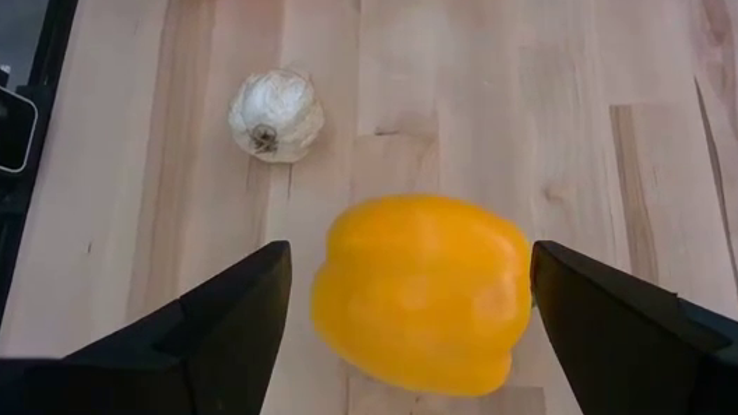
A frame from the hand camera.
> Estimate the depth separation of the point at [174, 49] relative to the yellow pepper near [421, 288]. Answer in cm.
12.0 centimeters
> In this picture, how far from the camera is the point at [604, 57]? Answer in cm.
23.4 centimeters
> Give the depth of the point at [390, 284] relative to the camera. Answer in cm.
15.5 centimeters
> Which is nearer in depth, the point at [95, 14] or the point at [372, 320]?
The point at [372, 320]
